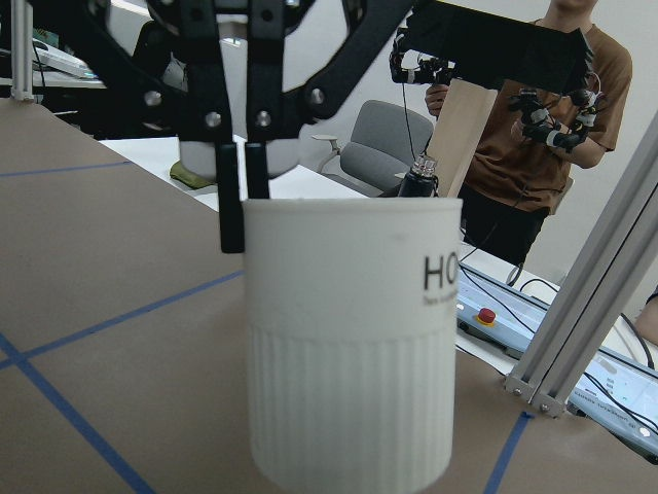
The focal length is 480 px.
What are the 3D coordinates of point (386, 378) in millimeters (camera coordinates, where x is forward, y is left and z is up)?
(176, -21, -49)

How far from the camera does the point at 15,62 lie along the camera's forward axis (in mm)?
1020

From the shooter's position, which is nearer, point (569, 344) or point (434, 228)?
point (434, 228)

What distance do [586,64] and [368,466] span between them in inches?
42.84

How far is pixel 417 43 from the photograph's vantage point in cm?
116.9

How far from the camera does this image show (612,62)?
1401 mm

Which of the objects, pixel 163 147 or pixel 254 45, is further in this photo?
pixel 163 147

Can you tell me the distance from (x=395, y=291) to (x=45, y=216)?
0.662 m

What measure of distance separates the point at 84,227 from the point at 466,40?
90.9 centimetres

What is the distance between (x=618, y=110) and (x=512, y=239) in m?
0.494

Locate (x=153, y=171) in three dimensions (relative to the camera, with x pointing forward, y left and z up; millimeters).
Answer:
(1170, 435, 182)

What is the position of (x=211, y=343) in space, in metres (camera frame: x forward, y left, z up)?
(0.523, 0.131, -0.108)

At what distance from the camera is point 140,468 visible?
37.1 centimetres

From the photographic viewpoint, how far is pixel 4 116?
0.980m

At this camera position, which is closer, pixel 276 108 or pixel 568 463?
pixel 276 108

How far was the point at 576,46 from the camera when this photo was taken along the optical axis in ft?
3.236

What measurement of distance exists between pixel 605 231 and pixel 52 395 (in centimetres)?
54.0

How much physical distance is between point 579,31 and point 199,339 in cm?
97.2

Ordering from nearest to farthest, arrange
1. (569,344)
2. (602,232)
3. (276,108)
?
(276,108)
(602,232)
(569,344)

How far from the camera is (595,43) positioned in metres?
1.416

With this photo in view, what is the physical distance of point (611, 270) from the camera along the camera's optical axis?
48.3 centimetres

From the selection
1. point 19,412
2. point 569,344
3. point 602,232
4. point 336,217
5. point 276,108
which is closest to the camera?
point 336,217

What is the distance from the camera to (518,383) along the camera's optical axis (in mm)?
563
